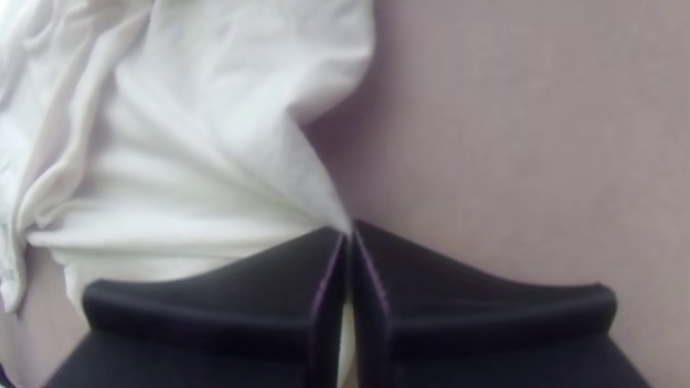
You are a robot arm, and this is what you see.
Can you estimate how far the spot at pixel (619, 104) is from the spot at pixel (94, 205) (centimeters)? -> 22.9 cm
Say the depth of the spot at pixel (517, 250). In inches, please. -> 3.8 in
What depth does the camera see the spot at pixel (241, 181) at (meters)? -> 0.122 m
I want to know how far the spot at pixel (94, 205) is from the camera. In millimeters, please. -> 171 mm
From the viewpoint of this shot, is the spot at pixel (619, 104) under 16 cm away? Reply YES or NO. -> YES
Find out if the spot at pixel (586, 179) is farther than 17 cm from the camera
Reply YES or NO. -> NO
